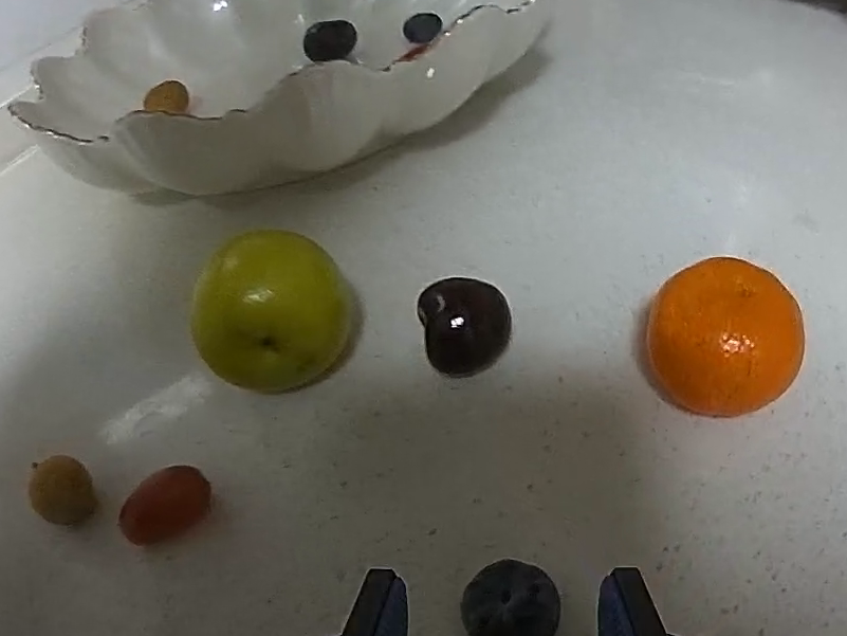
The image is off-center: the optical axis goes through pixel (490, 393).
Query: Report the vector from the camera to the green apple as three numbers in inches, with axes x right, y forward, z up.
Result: (-2.5, 6.6, 1.1)
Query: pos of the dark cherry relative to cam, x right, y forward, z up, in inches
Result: (-0.4, 7.1, 1.0)
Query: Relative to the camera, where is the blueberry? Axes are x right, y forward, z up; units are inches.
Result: (0.1, 5.5, -1.7)
